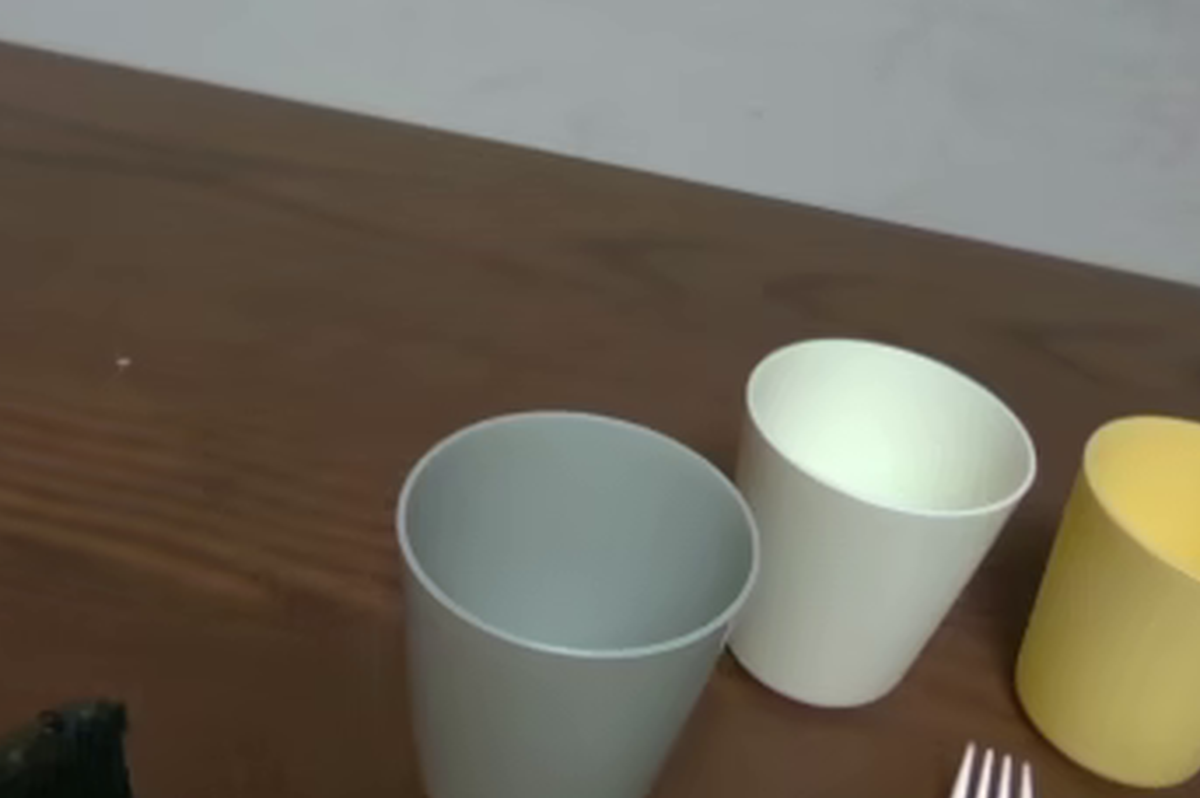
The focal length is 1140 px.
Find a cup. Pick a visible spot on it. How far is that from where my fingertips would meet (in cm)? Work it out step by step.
Where the fingertips would meet: at (647, 764), depth ≈ 9.5 cm
Cup: at (575, 530), depth ≈ 28.7 cm
Ahead = object depth - fingertip depth = 28.7 - 9.5 = 19.2 cm
Right of the fingertips ≈ -2.0 cm
Down from the fingertips ≈ 0.9 cm
Distance = √(ahead² + right² + down²) = √(19.2² + (-2.0)² + 0.9²) = 19.3 cm
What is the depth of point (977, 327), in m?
0.537
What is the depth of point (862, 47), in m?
0.566
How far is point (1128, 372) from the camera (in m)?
0.527
